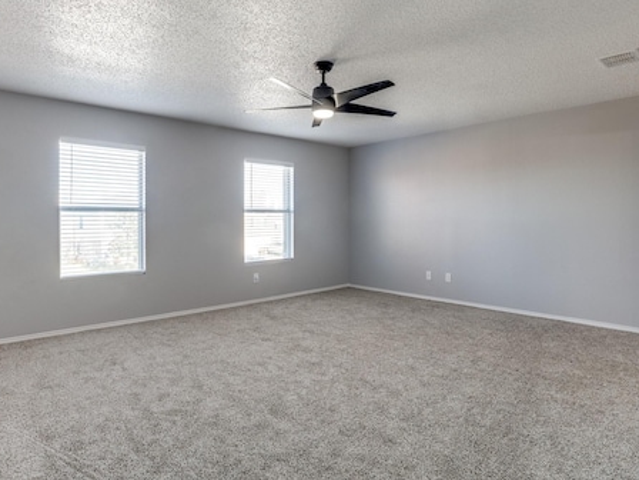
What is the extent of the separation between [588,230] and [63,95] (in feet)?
19.3

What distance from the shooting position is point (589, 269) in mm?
4992

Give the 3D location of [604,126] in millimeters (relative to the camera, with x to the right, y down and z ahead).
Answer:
(3152, -1269, 4833)

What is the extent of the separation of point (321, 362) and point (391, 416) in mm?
1062

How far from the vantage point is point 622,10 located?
2.68 m

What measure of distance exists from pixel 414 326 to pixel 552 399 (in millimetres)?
1967

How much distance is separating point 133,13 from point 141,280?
3.21m

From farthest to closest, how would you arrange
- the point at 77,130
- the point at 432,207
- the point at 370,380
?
the point at 432,207 → the point at 77,130 → the point at 370,380

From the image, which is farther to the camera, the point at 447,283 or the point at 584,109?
the point at 447,283

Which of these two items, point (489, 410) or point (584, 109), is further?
point (584, 109)

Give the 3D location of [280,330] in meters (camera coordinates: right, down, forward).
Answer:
(-0.44, 0.98, 4.60)

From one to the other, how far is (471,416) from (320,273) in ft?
15.0

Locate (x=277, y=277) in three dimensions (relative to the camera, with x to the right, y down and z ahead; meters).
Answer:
(-0.65, 0.57, 6.44)

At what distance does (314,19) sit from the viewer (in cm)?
268

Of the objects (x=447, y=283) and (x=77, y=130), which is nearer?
(x=77, y=130)

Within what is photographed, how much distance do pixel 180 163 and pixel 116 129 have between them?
0.86 meters

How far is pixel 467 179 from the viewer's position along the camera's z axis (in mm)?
6011

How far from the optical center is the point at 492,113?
17.3ft

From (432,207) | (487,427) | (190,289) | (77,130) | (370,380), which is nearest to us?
(487,427)

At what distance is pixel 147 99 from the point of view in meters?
4.34

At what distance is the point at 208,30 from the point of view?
9.23 ft

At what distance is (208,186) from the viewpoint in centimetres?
557

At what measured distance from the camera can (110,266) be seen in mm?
4742
